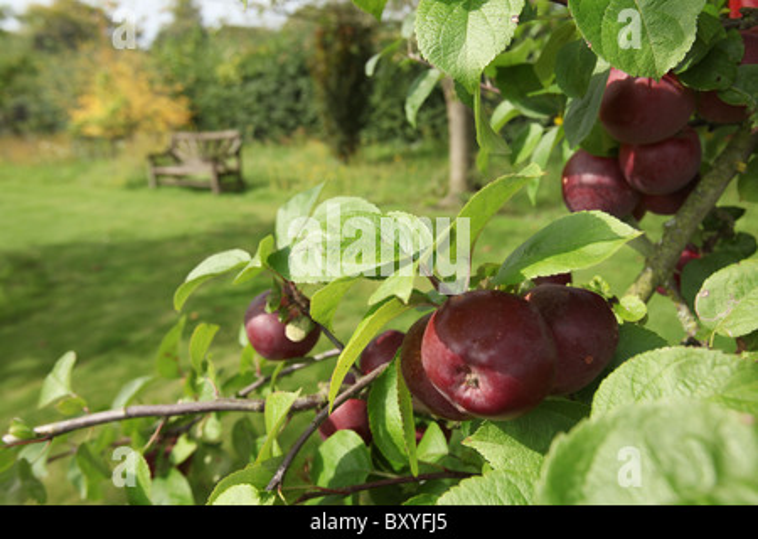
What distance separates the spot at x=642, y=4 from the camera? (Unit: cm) Approximately 38.0 centimetres.
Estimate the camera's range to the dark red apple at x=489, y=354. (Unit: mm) 360 millimetres or so.
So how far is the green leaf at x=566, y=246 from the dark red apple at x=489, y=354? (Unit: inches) About 2.5 inches, straight-line.
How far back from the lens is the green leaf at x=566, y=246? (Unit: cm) Approximately 36.4 centimetres.
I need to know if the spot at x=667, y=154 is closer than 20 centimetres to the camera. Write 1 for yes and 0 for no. 0
